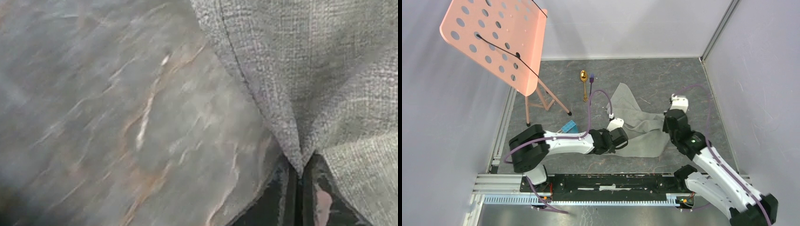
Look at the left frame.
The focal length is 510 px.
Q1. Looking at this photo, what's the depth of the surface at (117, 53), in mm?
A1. Maybe 171 mm.

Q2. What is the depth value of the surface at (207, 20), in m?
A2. I'd say 0.154 m.

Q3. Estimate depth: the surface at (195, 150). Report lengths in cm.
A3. The surface at (195, 150) sits about 17.4 cm away.

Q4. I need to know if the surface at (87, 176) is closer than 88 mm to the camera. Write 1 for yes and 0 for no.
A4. 0

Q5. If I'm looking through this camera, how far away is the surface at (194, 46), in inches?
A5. About 6.5 in from the camera.

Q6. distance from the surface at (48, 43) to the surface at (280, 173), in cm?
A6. ~9.1 cm

